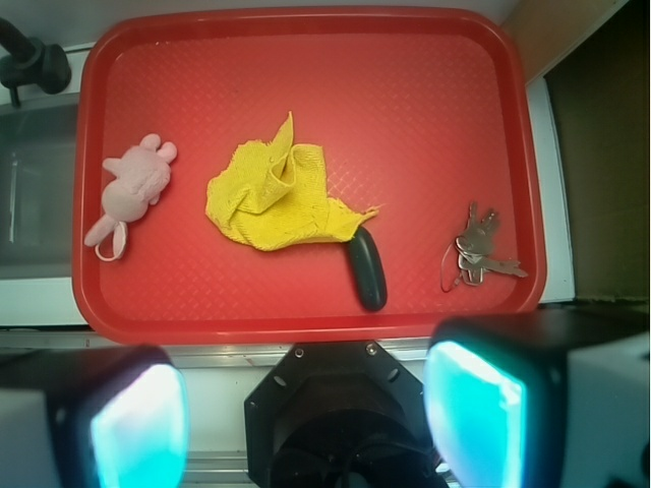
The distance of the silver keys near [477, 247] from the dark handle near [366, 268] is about 101 mm.
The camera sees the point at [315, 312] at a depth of 293 mm.
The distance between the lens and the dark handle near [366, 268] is 283 mm.
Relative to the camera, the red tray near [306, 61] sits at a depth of 312 mm.
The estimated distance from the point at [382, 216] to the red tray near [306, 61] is 164 mm.
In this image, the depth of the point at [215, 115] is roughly 306 mm.
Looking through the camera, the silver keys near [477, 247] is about 289 mm away.
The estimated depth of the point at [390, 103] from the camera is 309 mm.
